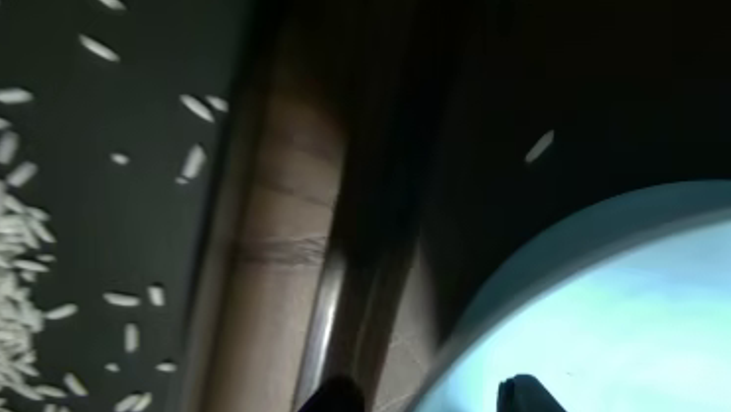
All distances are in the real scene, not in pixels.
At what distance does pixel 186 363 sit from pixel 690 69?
11.8 cm

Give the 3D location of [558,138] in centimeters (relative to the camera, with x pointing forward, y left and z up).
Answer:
(11.6, -3.6, 1.2)

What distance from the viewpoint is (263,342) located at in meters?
0.14

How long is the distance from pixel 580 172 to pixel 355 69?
46mm

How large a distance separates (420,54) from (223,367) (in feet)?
0.26

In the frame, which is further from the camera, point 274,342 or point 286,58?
point 274,342

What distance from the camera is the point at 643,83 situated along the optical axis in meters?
0.11

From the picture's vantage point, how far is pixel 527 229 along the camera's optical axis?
0.12m

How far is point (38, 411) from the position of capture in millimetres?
154

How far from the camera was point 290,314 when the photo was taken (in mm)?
136

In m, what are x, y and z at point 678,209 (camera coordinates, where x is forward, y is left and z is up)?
(0.114, -0.058, -0.001)

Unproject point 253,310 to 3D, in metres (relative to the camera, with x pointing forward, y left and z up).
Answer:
(0.137, 0.023, -0.022)

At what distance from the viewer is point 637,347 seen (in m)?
0.13

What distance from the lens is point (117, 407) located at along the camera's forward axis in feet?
0.49

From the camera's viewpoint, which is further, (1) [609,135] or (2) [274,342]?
(2) [274,342]

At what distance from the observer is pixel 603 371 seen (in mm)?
132

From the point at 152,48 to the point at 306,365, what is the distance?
0.233 feet

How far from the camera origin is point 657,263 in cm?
12.2

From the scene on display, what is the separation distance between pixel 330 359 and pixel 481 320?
3.4 cm

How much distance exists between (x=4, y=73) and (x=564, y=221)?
0.11 meters
